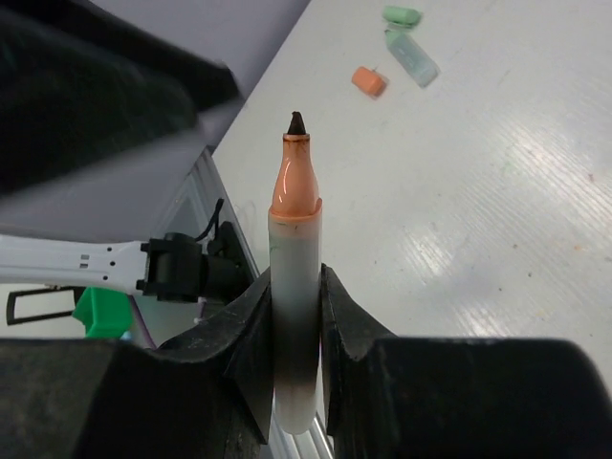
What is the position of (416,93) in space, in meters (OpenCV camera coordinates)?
(0.115, -0.150, 0.417)

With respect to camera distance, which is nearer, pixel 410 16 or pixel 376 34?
pixel 410 16

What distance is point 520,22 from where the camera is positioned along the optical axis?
34.9 cm

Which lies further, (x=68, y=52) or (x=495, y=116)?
(x=495, y=116)

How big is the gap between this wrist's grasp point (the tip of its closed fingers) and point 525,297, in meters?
0.239

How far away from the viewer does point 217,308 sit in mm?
582

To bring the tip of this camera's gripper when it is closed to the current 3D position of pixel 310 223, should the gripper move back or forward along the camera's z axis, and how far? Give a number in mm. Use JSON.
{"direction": "back", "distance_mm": 45}

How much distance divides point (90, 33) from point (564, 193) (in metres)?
0.329

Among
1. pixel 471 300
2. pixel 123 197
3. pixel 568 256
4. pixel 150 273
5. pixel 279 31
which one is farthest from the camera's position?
pixel 123 197

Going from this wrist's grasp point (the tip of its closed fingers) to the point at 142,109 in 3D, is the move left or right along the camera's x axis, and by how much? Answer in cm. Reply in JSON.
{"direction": "left", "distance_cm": 4.2}

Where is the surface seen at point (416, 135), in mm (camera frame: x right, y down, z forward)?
(112, -100, 407)

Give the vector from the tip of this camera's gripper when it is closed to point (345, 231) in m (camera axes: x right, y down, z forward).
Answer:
(0.044, -0.013, 0.303)

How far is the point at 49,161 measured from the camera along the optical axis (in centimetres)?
11.0

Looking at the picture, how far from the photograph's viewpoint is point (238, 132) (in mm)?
674

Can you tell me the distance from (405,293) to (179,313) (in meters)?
0.475

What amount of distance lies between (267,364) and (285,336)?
0.106ft

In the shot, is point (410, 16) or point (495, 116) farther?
point (410, 16)

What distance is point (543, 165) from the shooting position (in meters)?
0.313

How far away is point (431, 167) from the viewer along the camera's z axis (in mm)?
387

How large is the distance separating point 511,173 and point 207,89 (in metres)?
0.287

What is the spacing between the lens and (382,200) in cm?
42.4

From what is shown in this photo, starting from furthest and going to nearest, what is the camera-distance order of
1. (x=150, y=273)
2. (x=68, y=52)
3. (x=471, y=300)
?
(x=150, y=273) > (x=471, y=300) > (x=68, y=52)

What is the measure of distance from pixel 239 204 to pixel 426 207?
0.341m

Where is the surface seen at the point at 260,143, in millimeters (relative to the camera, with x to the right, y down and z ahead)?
(-86, -137, 615)

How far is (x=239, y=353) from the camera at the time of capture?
67 millimetres

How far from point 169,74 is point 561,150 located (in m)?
0.306

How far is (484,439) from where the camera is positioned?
0.095ft
